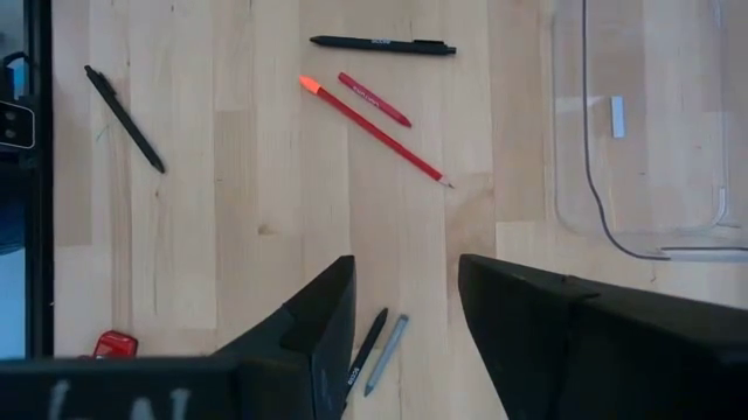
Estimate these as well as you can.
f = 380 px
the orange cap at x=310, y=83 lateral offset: left by 7 cm
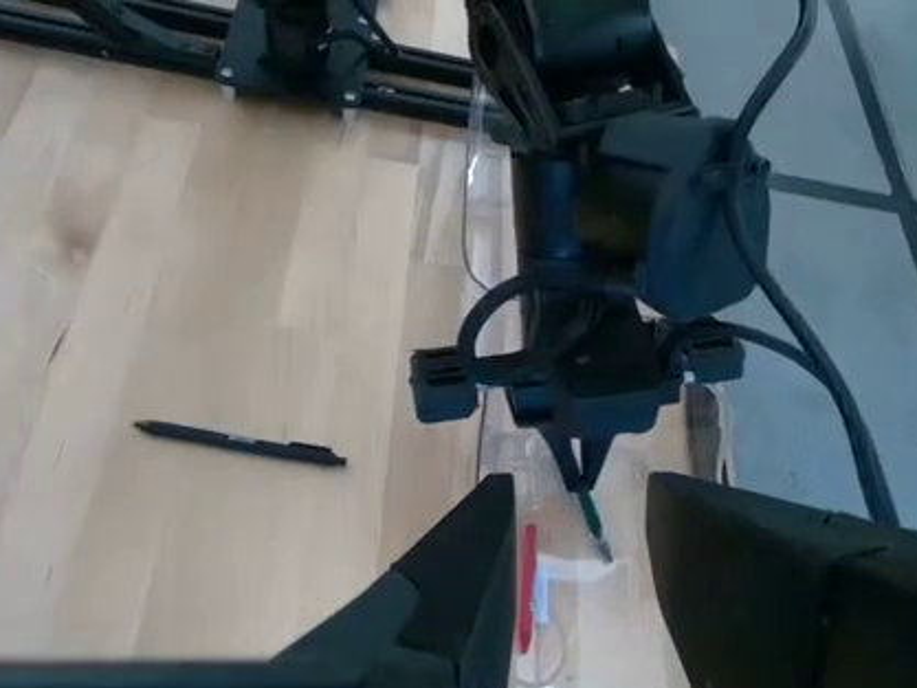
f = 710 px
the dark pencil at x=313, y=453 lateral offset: left by 15 cm
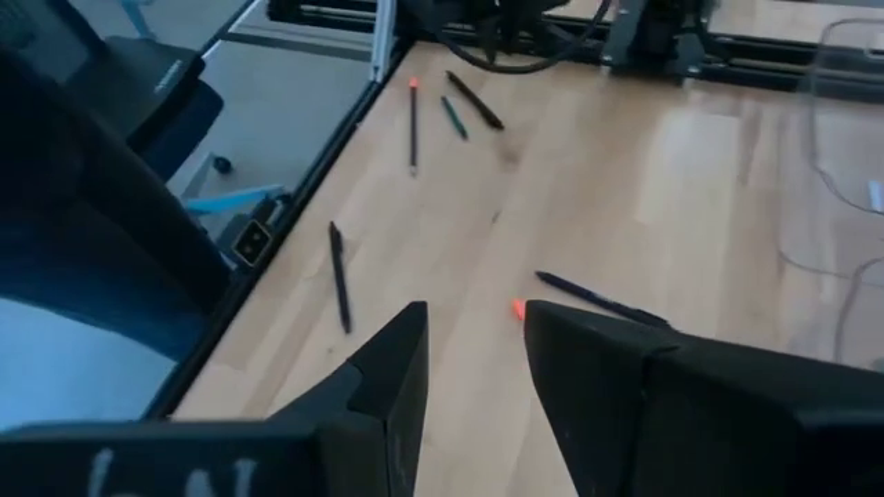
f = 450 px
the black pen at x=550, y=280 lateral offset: right by 10 cm
